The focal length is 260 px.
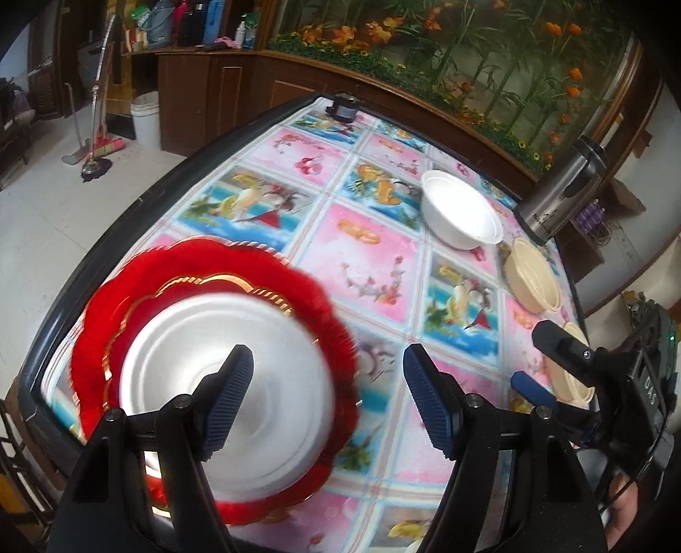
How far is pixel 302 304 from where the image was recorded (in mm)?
196

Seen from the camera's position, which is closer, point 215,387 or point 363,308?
point 215,387

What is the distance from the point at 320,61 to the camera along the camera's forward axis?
3.091 feet

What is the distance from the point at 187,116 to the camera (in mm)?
1148

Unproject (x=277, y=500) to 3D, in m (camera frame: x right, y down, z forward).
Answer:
(-0.028, 0.123, 0.105)

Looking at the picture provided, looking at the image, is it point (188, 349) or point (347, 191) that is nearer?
point (188, 349)

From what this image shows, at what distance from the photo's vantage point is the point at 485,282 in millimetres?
332

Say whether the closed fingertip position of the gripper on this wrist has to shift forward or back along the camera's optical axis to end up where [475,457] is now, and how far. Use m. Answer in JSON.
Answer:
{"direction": "back", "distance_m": 0.083}

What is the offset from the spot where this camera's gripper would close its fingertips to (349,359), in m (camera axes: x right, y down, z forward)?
(0.015, 0.020, 0.042)

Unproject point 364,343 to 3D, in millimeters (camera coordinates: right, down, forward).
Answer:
(33, 58, 232)

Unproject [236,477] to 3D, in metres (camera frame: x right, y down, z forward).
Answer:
(-0.052, 0.115, 0.113)

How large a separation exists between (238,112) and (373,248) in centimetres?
141.2

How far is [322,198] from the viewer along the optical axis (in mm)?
324

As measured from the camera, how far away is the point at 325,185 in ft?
1.121

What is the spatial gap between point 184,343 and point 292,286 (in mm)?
91

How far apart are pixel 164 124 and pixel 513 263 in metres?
1.845

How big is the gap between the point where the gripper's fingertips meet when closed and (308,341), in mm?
37

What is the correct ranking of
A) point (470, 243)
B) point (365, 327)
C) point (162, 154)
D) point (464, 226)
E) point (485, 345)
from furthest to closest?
point (162, 154) > point (464, 226) > point (470, 243) > point (485, 345) > point (365, 327)

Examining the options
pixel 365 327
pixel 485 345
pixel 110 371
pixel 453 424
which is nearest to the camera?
pixel 453 424

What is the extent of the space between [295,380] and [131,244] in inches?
8.44

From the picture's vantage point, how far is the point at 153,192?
257 millimetres

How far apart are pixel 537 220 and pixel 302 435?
640 millimetres

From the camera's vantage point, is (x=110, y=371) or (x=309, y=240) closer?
(x=110, y=371)

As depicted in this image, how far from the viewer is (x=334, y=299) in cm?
24.8

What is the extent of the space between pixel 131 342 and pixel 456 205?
455mm

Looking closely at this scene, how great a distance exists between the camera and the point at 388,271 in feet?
0.942

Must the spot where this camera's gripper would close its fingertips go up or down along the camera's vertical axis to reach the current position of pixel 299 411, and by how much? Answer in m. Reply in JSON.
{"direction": "down", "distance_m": 0.048}
